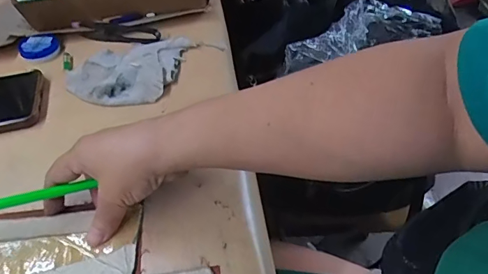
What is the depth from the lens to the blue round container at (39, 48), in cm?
49.2
